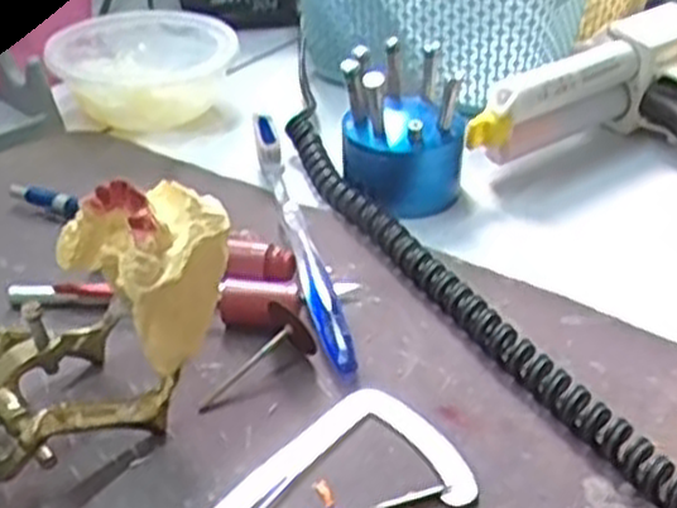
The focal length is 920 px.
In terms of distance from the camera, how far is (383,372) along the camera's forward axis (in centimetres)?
34.2

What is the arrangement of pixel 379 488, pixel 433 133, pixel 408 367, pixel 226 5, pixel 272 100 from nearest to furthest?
pixel 379 488 → pixel 408 367 → pixel 433 133 → pixel 272 100 → pixel 226 5

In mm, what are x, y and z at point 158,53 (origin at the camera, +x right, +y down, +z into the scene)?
(-98, -109, 506)

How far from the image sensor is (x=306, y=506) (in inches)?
11.39

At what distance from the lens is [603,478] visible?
297 millimetres

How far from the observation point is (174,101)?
50.4 centimetres

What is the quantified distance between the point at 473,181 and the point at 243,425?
0.671 feet

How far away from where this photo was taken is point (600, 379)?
1.111 ft

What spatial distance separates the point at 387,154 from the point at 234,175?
8.9 centimetres

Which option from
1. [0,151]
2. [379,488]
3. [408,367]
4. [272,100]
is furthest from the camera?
[272,100]

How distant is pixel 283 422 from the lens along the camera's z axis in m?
0.320

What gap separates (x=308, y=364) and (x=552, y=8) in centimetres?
25.2

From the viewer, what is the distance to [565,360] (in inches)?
13.81

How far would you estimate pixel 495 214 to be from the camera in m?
0.439

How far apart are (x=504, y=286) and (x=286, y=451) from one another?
128mm

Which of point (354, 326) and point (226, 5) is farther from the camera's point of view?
point (226, 5)

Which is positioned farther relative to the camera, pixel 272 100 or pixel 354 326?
pixel 272 100

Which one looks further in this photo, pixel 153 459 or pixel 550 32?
pixel 550 32

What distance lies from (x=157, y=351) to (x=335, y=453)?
68 millimetres

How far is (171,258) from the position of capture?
11.37 inches

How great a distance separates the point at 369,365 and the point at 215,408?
2.33 inches

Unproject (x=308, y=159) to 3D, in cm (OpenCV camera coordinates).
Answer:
(-1.5, -4.8, 46.9)

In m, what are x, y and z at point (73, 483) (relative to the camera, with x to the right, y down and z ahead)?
(-0.085, 0.074, 0.299)
